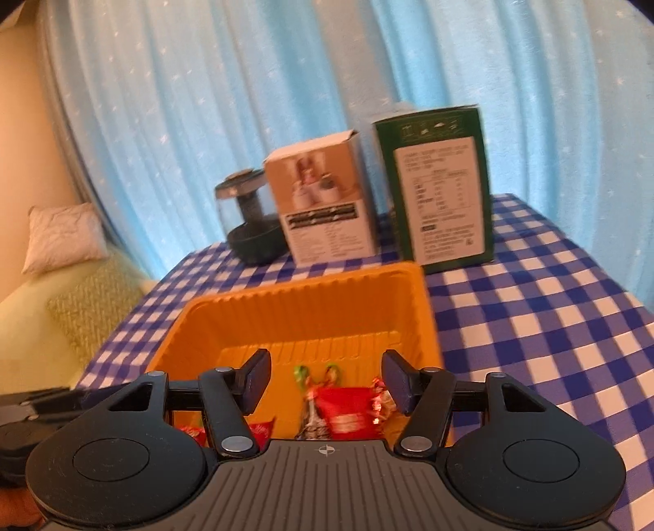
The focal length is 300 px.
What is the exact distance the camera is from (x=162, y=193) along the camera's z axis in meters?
1.006

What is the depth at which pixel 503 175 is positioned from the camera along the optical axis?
0.546 m

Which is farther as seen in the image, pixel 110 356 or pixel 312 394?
pixel 110 356

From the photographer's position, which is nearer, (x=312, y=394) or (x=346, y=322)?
(x=312, y=394)

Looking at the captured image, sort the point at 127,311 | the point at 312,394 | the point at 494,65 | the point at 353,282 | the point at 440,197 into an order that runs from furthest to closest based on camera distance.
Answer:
the point at 127,311
the point at 494,65
the point at 440,197
the point at 353,282
the point at 312,394

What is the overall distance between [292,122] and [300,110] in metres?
0.038

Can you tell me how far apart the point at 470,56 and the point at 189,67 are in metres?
0.730

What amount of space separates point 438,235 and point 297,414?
0.261 m

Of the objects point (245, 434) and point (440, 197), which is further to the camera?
point (440, 197)

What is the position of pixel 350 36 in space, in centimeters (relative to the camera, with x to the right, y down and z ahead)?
(4.5, -46.8, 44.1)

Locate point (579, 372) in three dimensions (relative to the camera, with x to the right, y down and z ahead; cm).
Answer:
(22.9, 8.1, 19.6)

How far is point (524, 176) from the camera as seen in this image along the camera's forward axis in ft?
1.743

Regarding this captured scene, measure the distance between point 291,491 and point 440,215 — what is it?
35.1 centimetres

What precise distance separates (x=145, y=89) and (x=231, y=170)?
1.483ft

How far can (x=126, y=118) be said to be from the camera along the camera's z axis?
85.7 centimetres

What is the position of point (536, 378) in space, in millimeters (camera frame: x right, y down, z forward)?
(185, 85, 213)

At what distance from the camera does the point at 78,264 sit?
1.006m

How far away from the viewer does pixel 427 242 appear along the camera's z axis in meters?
0.364

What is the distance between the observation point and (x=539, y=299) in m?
0.283

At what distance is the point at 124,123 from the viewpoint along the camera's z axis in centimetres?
87.1

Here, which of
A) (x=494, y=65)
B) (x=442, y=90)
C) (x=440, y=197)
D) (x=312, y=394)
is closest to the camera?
(x=312, y=394)

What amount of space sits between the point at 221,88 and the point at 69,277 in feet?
3.223

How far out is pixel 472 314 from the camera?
303 mm
